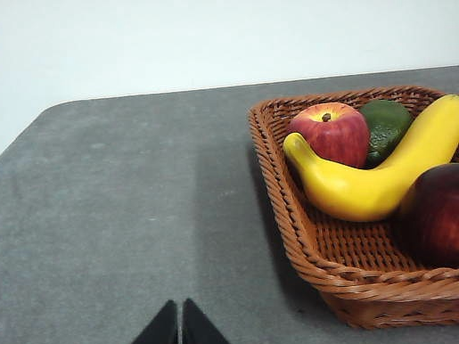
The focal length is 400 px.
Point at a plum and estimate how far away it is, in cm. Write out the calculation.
Location: (434, 215)
Edge pixels: (426, 171), (426, 263)
Size in the image = 263 − 171 = 92 px
True size ≈ 6.2 cm
Depth = focal length × true size / size in the image = 400 × 6.2 / 92 = 27.0 cm
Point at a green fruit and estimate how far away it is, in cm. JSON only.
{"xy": [383, 126], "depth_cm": 36.1}
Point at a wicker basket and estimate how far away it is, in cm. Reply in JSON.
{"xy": [307, 240], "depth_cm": 22.8}
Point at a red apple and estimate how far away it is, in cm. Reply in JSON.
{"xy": [329, 133], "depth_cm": 32.4}
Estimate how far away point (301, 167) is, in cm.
29.7
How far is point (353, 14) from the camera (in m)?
0.636
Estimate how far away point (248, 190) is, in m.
0.404
